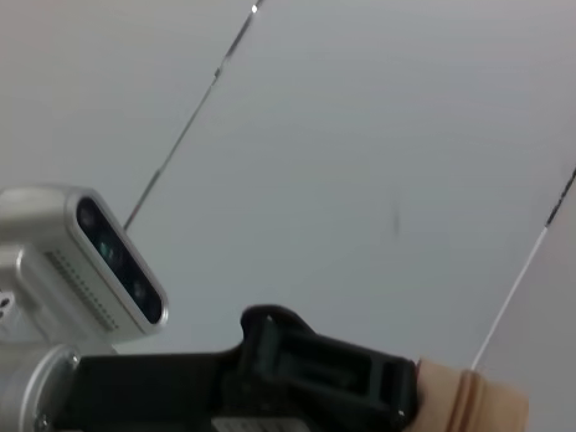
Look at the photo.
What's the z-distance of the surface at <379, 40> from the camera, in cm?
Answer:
80.4
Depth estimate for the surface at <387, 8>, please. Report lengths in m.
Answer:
0.806
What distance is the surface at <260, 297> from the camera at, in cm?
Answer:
77.7
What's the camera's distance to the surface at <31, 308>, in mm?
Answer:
336
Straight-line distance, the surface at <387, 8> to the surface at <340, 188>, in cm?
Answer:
19.8
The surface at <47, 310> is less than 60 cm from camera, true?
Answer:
Yes
